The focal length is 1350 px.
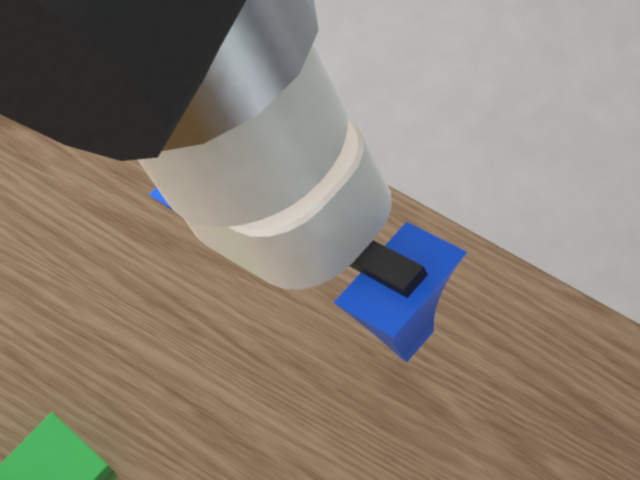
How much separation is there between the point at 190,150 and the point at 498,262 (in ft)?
1.447

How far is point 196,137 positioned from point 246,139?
0.066ft

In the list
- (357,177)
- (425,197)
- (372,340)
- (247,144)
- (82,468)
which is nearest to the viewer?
(247,144)

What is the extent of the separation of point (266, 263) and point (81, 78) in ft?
0.414

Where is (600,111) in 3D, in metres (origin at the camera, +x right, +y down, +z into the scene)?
(0.368, -0.169, 1.774)

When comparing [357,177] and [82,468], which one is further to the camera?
[82,468]

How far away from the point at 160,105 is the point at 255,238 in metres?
0.104

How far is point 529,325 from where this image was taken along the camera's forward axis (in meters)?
0.824

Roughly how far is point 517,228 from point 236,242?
1.282 m

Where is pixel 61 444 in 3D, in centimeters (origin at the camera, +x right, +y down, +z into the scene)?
(-14.6, 11.5, 76.1)

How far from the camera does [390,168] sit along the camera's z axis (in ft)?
5.728

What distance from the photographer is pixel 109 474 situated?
2.537ft

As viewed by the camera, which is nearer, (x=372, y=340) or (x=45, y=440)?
(x=45, y=440)

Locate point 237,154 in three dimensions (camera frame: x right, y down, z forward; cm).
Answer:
(-2.6, -2.7, 42.8)

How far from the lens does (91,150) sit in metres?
0.414

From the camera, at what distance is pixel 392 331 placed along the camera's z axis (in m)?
0.457

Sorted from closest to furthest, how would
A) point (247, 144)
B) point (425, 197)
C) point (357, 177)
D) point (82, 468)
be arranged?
point (247, 144), point (357, 177), point (82, 468), point (425, 197)

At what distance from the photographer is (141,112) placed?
1.184 ft

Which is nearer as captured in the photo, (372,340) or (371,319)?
(371,319)

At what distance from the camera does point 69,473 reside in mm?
755

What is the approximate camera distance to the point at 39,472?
0.755 m

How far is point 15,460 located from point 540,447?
0.998 feet

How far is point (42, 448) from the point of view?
2.493ft
